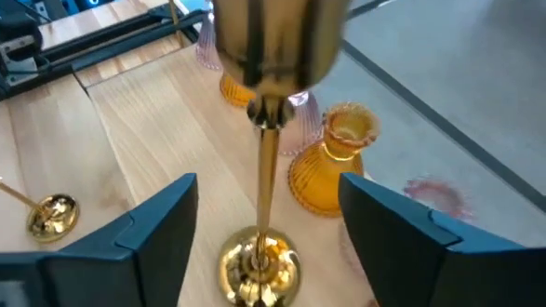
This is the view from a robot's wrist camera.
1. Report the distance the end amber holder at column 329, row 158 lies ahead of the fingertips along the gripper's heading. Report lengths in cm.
11.8 cm
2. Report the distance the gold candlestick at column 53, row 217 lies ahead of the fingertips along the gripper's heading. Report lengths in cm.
24.1 cm
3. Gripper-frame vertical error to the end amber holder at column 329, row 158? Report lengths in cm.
4.1 cm down
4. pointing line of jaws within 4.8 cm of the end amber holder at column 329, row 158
No
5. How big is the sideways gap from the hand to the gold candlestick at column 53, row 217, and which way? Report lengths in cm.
27.0 cm left
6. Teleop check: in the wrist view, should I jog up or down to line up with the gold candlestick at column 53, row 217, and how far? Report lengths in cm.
18.4 cm down
